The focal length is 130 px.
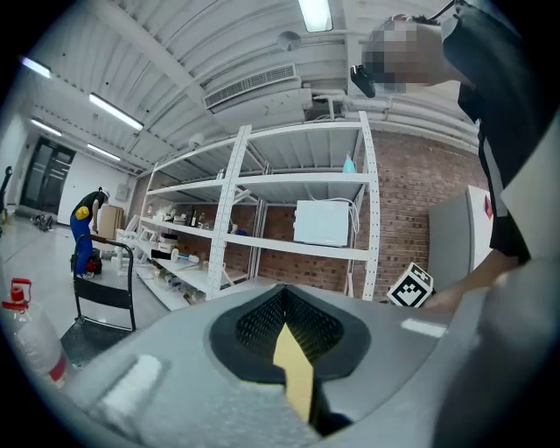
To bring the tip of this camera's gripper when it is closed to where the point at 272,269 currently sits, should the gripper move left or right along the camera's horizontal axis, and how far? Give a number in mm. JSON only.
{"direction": "left", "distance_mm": 100}

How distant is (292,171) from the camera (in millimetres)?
1454

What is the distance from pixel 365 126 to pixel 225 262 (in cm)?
190.3

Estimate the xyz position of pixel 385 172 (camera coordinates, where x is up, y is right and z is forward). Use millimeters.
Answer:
(504, 1129, 1171)

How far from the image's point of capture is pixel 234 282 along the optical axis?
1.110m

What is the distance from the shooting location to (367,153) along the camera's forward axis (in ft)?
2.124

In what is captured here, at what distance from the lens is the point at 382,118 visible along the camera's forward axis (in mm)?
1026

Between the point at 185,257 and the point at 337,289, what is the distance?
1685 millimetres

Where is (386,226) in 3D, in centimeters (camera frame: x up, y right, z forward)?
(-6.9, 103.1, 109.6)

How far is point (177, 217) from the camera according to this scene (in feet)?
3.819

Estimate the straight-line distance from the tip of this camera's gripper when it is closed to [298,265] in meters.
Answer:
1.247

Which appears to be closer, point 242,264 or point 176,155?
point 242,264

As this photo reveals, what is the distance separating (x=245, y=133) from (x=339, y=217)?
1.007 metres

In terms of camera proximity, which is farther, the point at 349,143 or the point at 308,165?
the point at 308,165

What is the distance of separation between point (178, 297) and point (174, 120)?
2856 mm

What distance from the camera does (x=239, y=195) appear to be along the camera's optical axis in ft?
3.603

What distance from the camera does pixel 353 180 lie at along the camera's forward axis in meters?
0.651

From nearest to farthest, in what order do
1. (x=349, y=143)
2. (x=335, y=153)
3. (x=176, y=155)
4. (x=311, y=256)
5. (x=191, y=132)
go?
(x=349, y=143) < (x=335, y=153) < (x=311, y=256) < (x=191, y=132) < (x=176, y=155)

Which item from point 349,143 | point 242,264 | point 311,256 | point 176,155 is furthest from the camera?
point 176,155

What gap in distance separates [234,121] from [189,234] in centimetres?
180.4

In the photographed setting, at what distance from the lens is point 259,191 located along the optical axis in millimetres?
1050

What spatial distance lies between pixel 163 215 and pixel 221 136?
1.521m

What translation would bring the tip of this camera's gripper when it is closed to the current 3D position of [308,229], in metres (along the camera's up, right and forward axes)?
(-0.004, 0.141, 0.602)

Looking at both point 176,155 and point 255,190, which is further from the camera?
point 176,155

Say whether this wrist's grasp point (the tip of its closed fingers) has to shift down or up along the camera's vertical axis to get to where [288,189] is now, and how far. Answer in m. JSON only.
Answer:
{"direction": "up", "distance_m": 0.269}

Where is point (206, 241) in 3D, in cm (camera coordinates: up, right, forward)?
(-30.5, -103.2, 168.3)

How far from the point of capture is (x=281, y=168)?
1.472 metres
